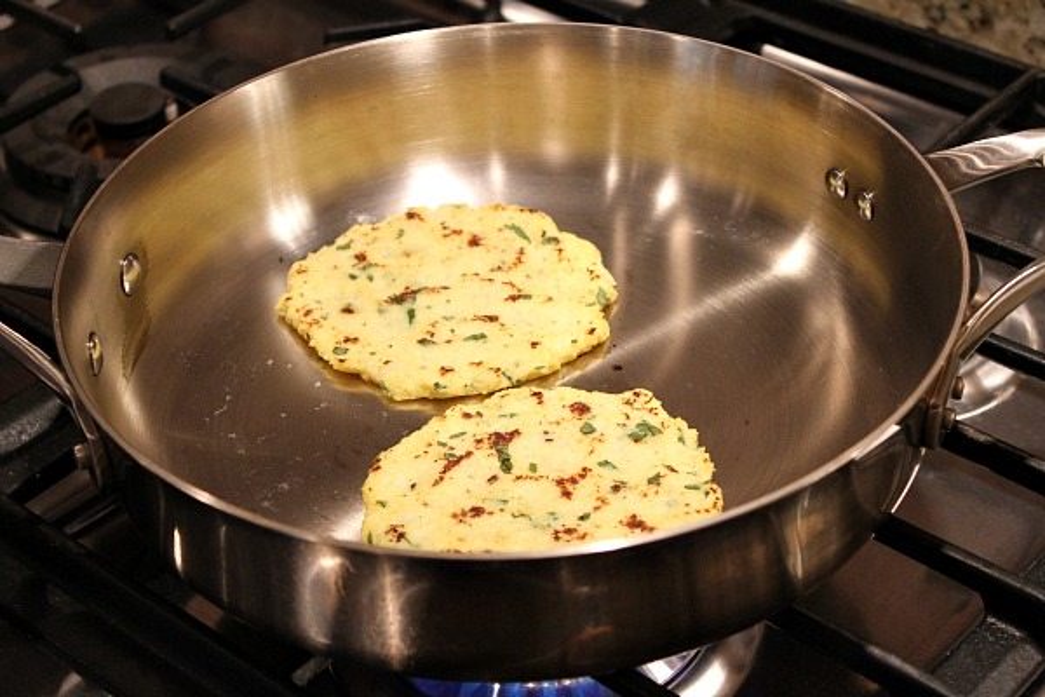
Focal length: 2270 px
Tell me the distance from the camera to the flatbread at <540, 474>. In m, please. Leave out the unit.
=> 0.747
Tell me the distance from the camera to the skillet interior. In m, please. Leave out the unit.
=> 0.893
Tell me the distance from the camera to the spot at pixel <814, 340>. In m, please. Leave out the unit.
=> 0.813
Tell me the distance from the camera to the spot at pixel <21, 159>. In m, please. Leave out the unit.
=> 0.885
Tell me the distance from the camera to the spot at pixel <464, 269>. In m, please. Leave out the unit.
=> 0.853
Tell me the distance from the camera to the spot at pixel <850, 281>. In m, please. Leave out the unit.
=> 0.832
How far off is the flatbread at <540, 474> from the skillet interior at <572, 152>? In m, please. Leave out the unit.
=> 0.189
